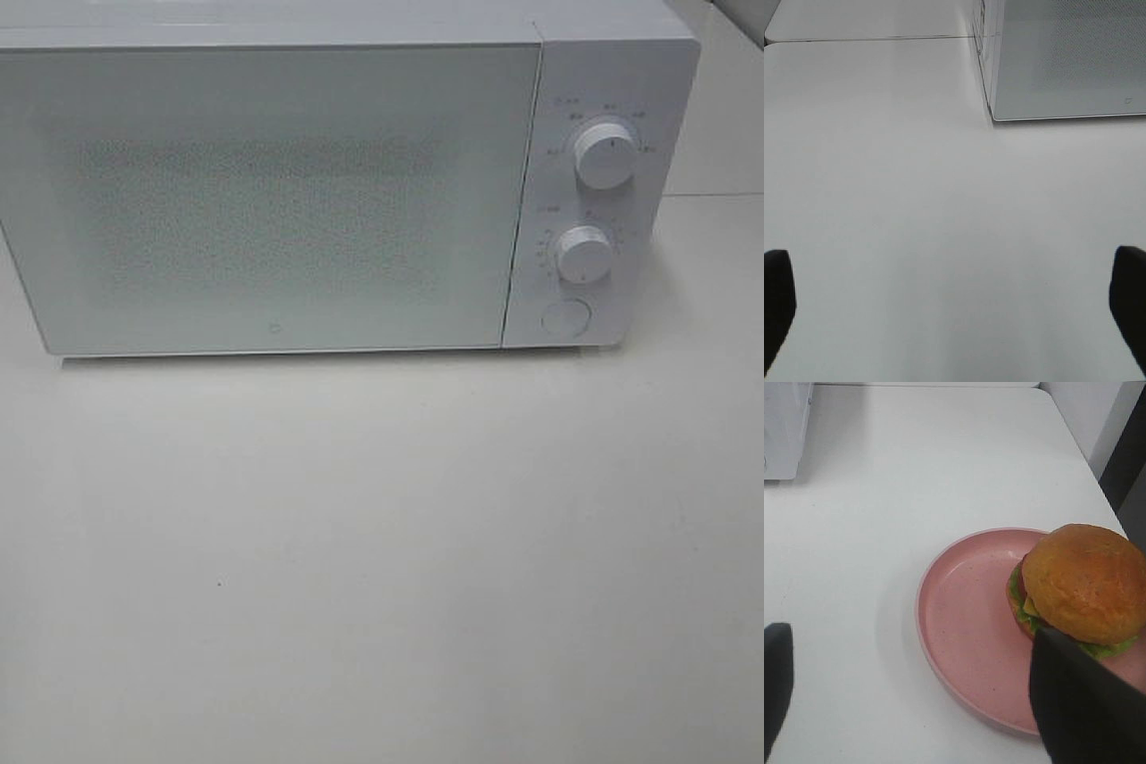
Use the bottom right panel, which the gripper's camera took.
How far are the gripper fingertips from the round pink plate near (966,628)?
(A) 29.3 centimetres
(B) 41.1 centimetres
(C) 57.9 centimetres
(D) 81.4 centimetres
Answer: (A)
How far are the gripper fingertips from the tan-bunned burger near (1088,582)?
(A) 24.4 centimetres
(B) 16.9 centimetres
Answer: (A)
